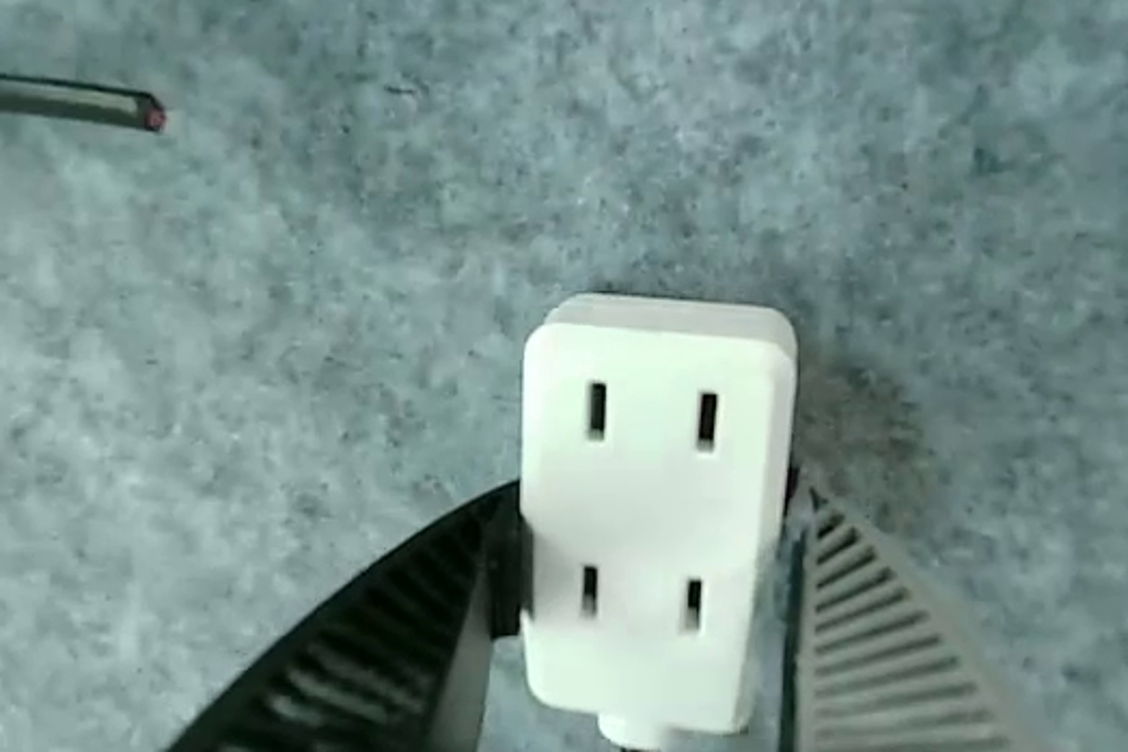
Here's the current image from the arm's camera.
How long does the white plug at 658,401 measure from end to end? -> 2.2 inches
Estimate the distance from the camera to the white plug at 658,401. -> 4.2 inches
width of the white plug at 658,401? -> 1.1 inches
